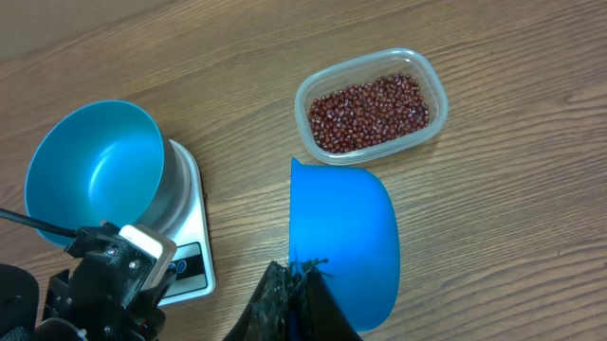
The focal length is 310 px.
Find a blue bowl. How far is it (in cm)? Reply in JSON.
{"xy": [98, 166], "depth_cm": 39.6}
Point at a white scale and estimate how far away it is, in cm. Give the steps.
Position in the image: (182, 225)
Edge pixels: (179, 144), (187, 299)
Apparent size = √((187 - 179)² + (299 - 144)²) = 155 px
Actual size ≈ 19.8 cm
Depth = focal length · actual size / apparent size = 310 · 19.8 / 155 = 39.6 cm
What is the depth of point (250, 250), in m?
0.382
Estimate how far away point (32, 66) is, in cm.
53.4
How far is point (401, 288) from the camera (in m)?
0.343
